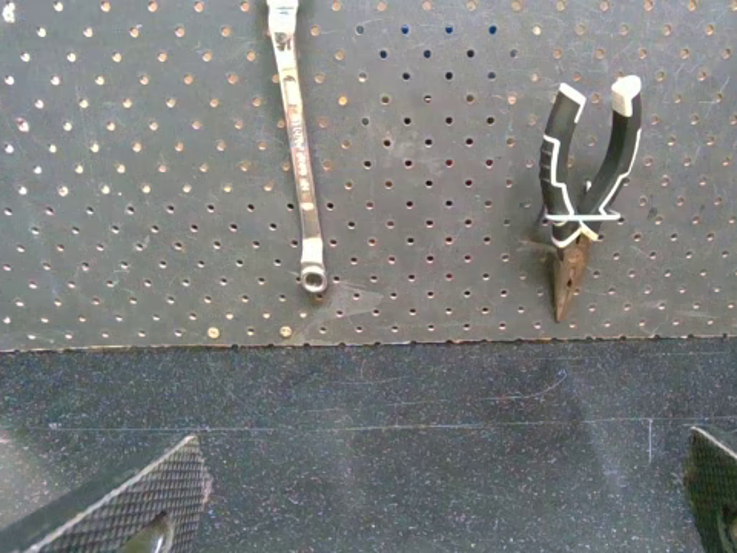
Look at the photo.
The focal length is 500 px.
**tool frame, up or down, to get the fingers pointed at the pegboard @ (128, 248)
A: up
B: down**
B

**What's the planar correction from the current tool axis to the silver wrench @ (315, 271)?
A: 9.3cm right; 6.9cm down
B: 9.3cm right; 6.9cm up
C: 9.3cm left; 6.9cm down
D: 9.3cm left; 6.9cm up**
C

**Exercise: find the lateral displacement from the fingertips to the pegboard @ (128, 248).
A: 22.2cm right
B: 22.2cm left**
B

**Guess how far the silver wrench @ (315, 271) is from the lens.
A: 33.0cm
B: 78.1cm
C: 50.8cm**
A

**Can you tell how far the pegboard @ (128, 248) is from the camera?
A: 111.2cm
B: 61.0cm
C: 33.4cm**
C

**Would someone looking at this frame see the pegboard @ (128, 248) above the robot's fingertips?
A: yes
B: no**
A

